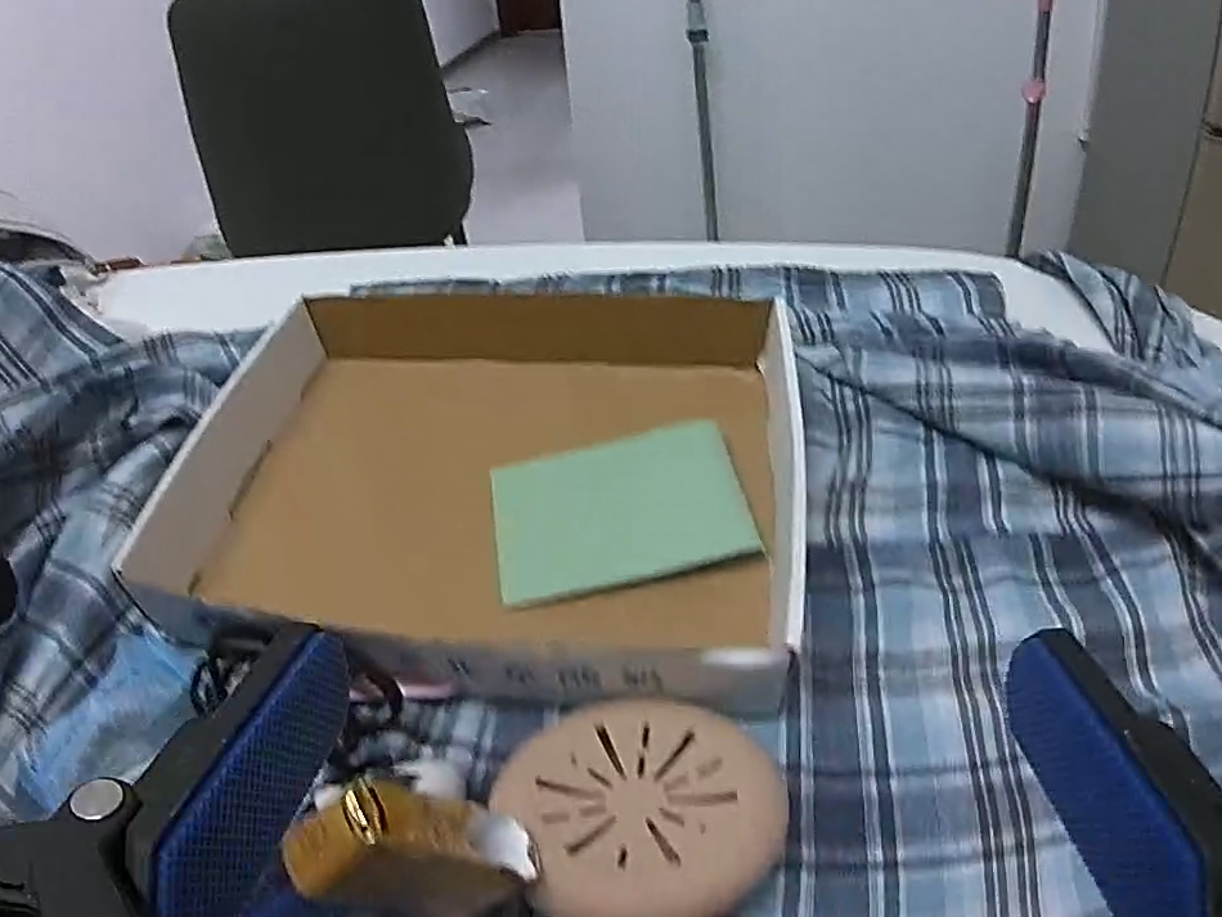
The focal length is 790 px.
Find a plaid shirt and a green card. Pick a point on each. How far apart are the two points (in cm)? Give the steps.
Plaid shirt: pixel (1006, 481), depth ≈ 31.1 cm
Green card: pixel (656, 506), depth ≈ 29.9 cm
Gap in the image plane ≈ 14.7 cm
Depth gap = 31.1 - 29.9 = 1.2 cm
Straight-line distance = √(gap in the image plane² + depth gap²) = √(14.7² + 1.2²) = 14.7 cm
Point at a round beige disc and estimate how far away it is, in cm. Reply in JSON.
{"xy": [648, 807], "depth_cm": 19.3}
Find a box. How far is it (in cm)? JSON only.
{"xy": [327, 494], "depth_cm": 31.8}
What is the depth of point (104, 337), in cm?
33.8
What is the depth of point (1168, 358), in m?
0.351
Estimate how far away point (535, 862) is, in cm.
16.9
